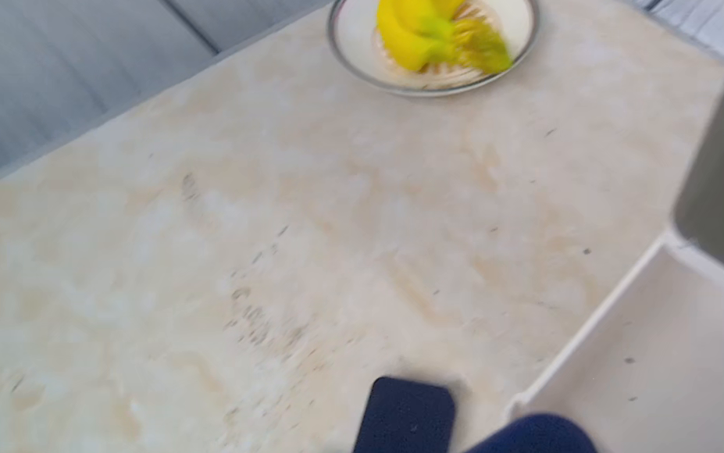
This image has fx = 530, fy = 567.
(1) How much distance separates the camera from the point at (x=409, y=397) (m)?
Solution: The camera is 0.315 meters from the point at (x=409, y=397).
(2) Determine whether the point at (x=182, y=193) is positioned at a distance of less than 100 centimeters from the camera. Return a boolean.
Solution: True
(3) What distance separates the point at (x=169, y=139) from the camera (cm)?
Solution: Somewhere near 51.2 centimeters.
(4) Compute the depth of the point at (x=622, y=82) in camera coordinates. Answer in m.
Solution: The depth is 0.439 meters.
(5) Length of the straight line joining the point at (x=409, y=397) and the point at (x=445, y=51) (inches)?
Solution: Approximately 10.9 inches.
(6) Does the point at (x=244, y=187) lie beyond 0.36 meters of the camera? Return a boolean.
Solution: True
